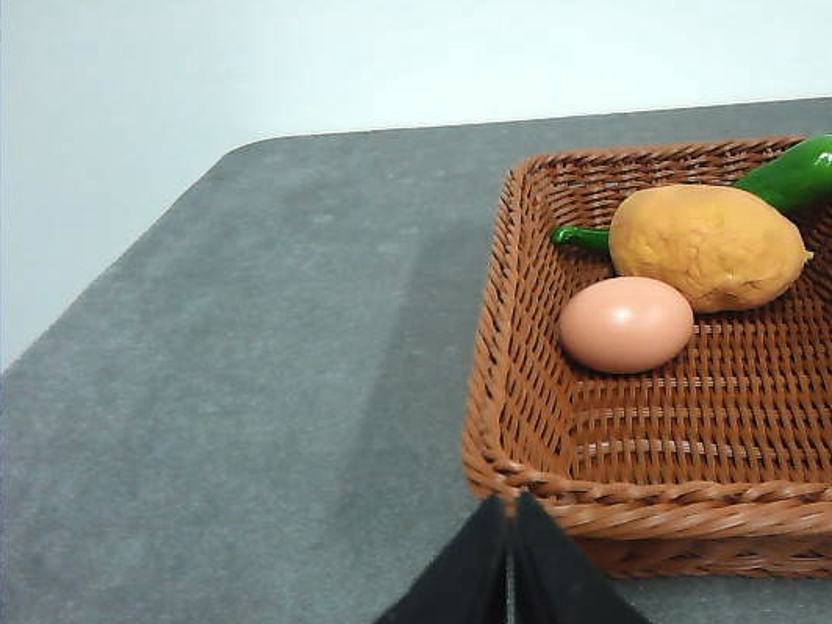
Query: Which side of the pale pink egg-shaped fruit @ (621, 326) needs a block so the green pepper @ (820, 163) can't slide sideways into it, left or right, from the camera's view?
Result: Right.
Query: Suppose a tracker confused the two and placed the green pepper @ (820, 163) at the pale pink egg-shaped fruit @ (621, 326)'s location. In the image, is its error toward the left or right?
Result: Left.
